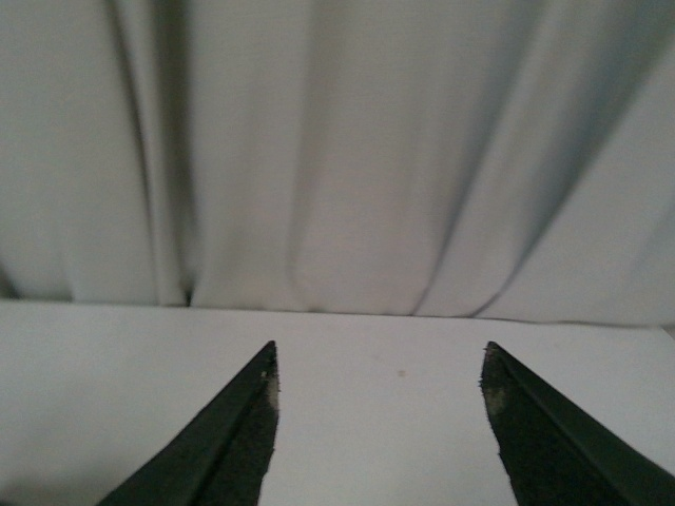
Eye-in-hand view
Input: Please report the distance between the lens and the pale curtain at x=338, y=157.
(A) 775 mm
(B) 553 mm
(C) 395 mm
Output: (C)
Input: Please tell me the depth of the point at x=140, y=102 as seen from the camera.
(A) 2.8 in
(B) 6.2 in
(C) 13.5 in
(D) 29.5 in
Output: (C)
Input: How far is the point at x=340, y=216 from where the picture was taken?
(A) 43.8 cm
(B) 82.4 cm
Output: (A)
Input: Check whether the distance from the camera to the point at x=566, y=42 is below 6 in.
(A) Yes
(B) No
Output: (B)
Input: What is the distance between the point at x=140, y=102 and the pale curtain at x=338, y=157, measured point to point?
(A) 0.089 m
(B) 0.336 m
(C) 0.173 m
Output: (C)
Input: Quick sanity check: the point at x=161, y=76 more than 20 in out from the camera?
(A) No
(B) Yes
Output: (A)
